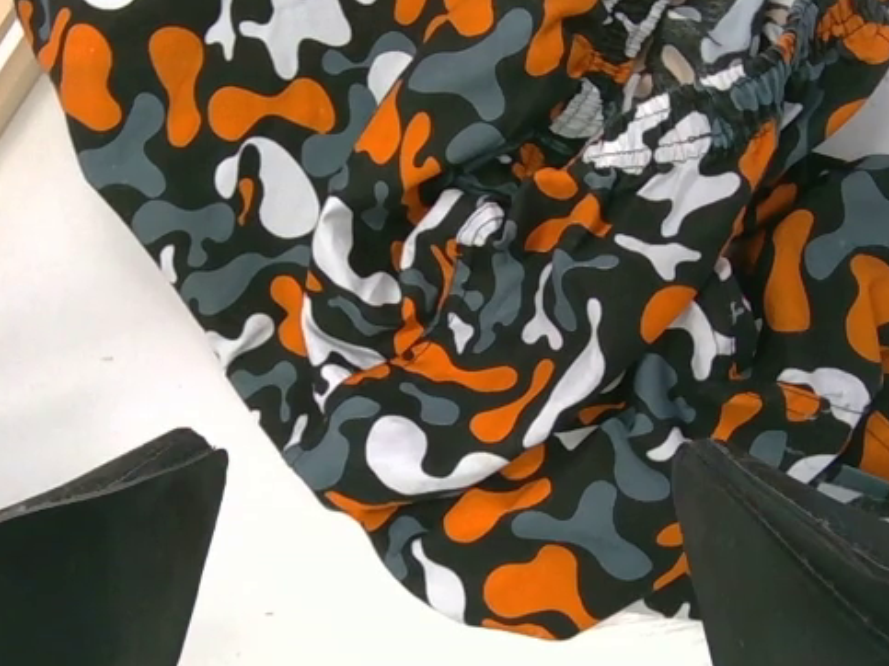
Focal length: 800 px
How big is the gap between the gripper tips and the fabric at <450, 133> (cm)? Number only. 22
